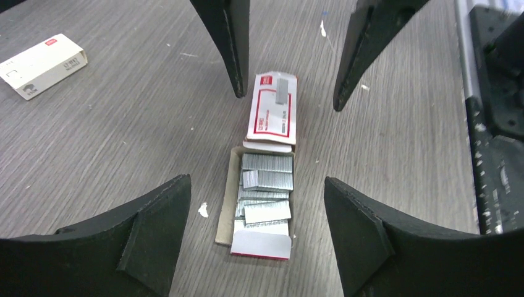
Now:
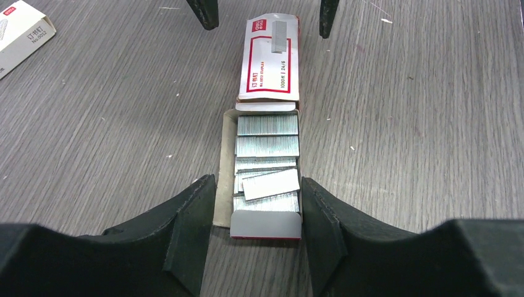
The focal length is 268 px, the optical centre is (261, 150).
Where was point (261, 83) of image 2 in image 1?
[266, 127]
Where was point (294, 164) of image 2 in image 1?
[287, 196]
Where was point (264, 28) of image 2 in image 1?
[270, 82]
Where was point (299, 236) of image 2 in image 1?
[288, 257]
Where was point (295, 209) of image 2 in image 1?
[287, 233]
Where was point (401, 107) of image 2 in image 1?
[374, 157]
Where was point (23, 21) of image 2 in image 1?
[62, 52]
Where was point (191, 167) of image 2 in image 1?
[201, 191]
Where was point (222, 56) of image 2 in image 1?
[231, 100]
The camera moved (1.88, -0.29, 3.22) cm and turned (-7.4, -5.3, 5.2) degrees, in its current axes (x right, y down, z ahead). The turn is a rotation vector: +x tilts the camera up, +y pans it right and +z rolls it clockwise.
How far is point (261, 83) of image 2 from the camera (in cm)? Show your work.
Match in image 1: (266, 127)
Lens distortion: small
Without the rotation = (266, 127) rotated by (7.4, 5.3, -5.2) degrees = (287, 90)
Parallax in x = 287 - 261 = 26 px
Pixels from centre = 287 - 261 = 26 px
Depth = (focal length * move right - pixels from centre * move ahead) / parallax = (268 * 1.88 - 26 * 3.22) / 26 = (503.84 - 83.72) / 26 = 420.12 / 26 = 16.2 cm
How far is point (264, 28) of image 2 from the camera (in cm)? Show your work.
Match in image 1: (270, 82)
Lens distortion: small
Without the rotation = (270, 82) rotated by (7.4, 5.3, -5.2) degrees = (288, 41)
Parallax in x = 288 - 264 = 24 px
Pixels from centre = 288 - 261 = 27 px
Depth = (focal length * move right - pixels from centre * move ahead) / parallax = (268 * 1.88 - 27 * 3.22) / 24 = (503.84 - 86.94) / 24 = 416.9 / 24 = 17.4 cm
